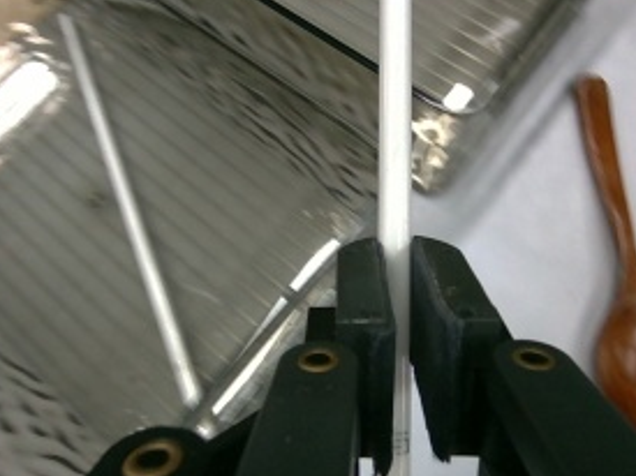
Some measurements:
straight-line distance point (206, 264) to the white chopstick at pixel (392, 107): 0.151 m
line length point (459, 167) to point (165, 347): 0.157 m
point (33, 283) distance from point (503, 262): 0.222 m
